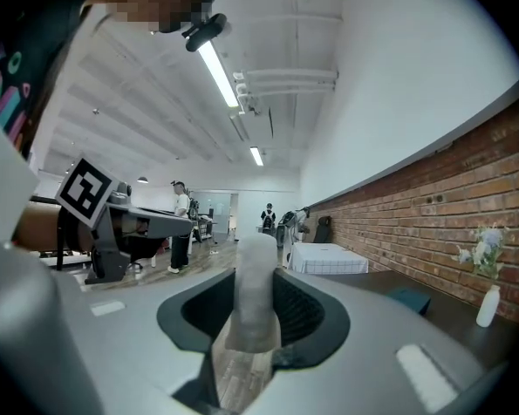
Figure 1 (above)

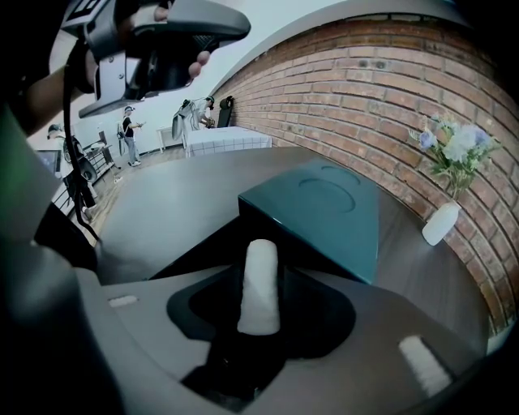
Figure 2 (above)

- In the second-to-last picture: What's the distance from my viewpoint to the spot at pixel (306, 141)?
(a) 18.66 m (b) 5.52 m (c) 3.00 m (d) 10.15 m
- c
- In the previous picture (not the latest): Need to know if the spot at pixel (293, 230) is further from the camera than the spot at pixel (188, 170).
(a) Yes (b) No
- b
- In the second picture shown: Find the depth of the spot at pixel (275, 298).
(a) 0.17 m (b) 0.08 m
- b
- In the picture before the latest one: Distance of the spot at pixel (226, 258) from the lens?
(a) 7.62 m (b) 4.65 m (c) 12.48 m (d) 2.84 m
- d
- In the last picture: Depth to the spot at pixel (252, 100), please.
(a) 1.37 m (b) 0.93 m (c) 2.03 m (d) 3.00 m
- b
